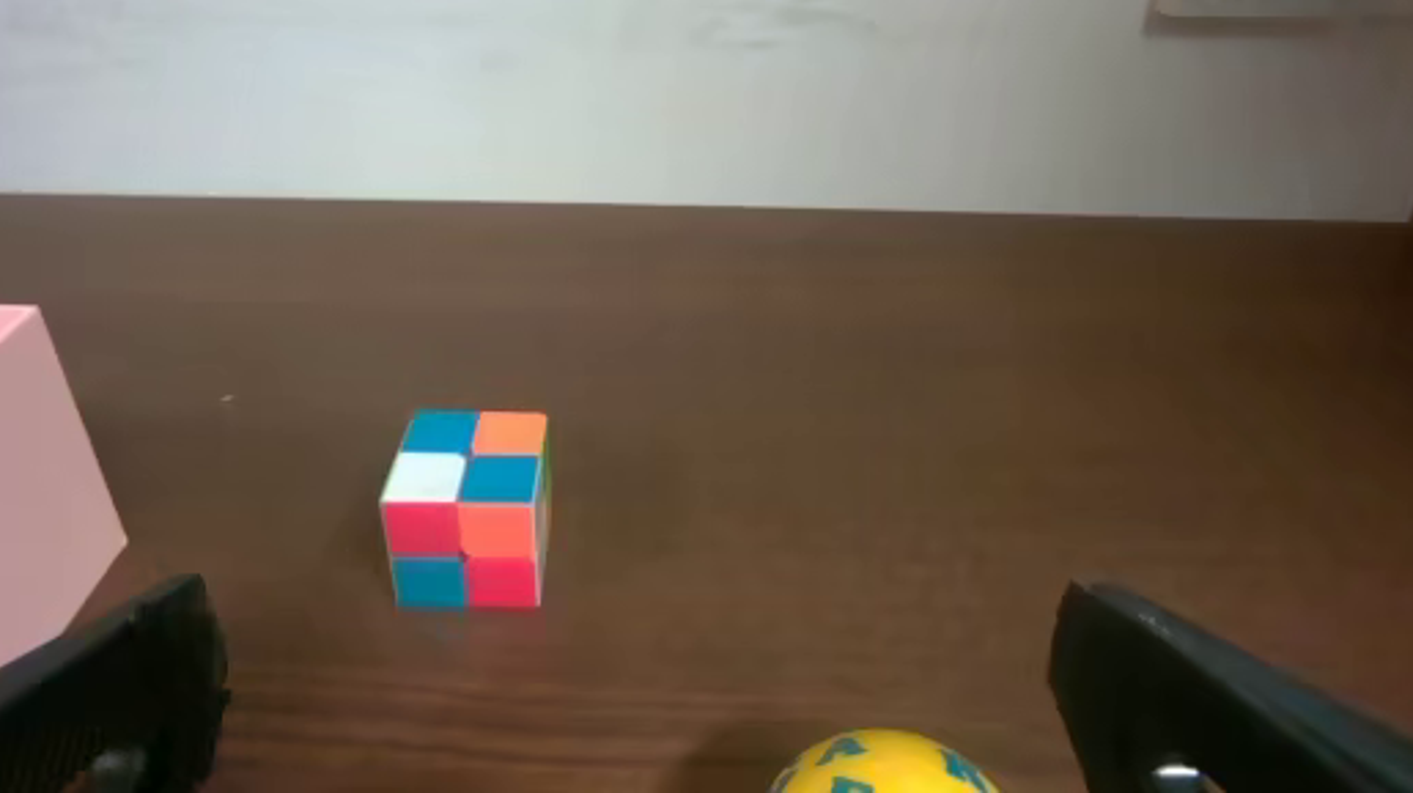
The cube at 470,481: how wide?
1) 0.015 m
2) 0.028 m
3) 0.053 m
3
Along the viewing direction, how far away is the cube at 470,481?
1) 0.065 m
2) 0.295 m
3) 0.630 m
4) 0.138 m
2
